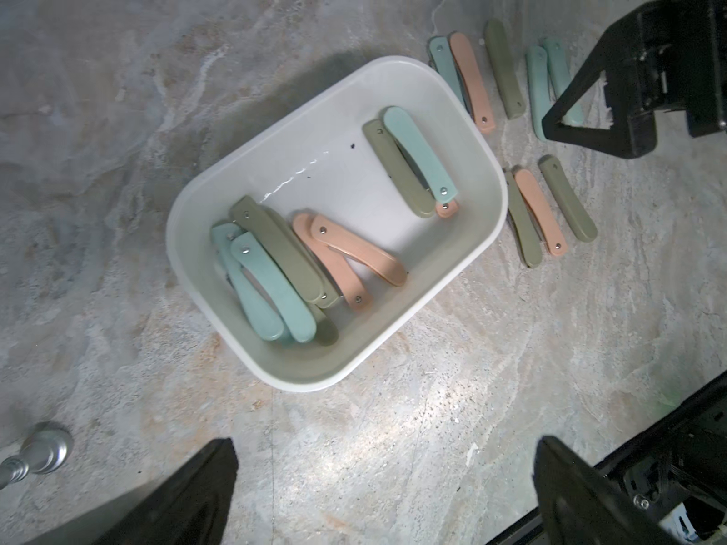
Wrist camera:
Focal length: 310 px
What's the depth to the white storage box at (338, 164)? Give it in millimeters. -> 291
Estimate depth: pixel (389, 490). Give it in millimeters. -> 282
the depth at pixel (470, 469)? Give it in millimeters. -> 296
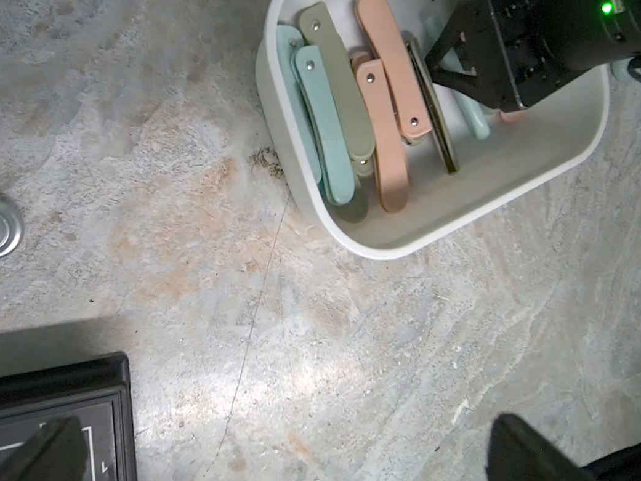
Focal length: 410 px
What's the depth to pixel (587, 345)? Give it in millimeters. -> 419
Estimate depth: pixel (134, 269). Give it in millimeters. -> 243
the depth at the storage box at (401, 239)? Give it in millimeters. -> 252
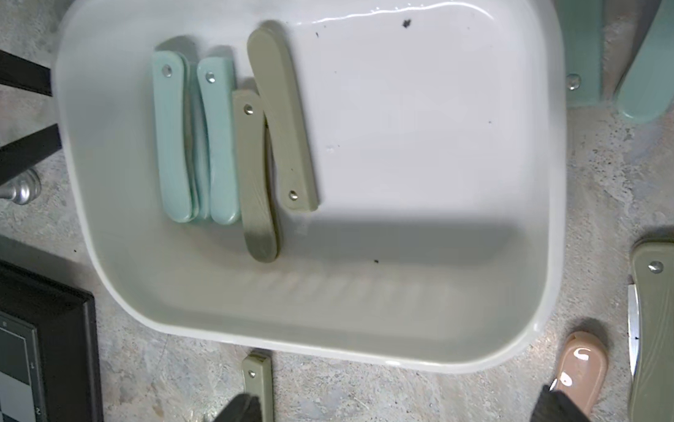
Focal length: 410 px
What's the depth to the white storage box at (396, 134)? Give it in millimeters. -> 217
Estimate depth: pixel (375, 158). Give it in millimeters. -> 226
the depth at pixel (342, 267)? Give it in millimeters. -> 248
